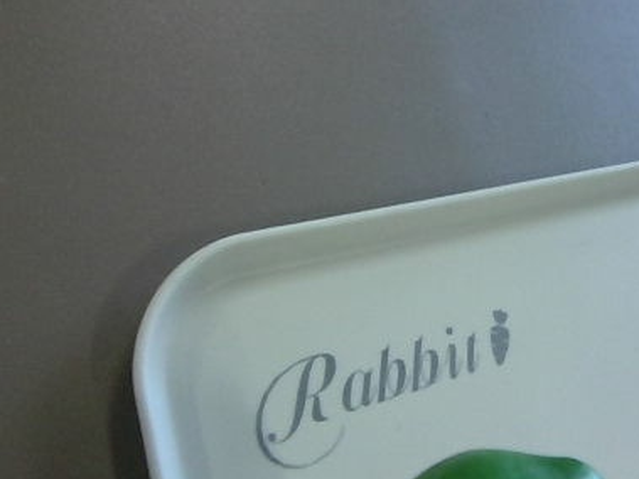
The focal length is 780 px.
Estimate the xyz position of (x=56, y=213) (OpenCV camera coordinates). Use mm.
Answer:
(-67, -7, 210)

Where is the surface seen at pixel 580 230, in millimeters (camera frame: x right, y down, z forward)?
(91, -3, 267)

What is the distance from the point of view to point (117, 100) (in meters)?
0.225

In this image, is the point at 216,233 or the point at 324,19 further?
the point at 324,19

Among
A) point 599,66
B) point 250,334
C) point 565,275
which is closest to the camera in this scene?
point 250,334

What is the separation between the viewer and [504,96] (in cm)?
27.5

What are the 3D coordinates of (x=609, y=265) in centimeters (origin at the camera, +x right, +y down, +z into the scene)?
(10.1, 0.9, 26.7)

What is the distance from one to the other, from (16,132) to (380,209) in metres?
0.100

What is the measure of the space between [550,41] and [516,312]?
0.366ft

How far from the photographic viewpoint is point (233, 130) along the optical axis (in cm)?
23.4

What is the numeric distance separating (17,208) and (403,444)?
120 millimetres

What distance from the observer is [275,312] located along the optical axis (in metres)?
0.217

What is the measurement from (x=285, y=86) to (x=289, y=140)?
0.018 metres

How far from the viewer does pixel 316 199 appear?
0.237 metres

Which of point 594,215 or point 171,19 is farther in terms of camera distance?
point 594,215

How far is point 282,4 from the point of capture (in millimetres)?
253

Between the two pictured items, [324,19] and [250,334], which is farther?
[324,19]

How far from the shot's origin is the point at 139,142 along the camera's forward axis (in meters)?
0.223

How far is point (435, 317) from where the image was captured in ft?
0.775

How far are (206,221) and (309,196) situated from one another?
3.2 cm

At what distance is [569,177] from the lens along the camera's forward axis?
263 mm

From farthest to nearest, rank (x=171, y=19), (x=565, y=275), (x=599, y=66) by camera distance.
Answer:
(x=599, y=66), (x=565, y=275), (x=171, y=19)

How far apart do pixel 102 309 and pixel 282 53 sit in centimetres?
9.6
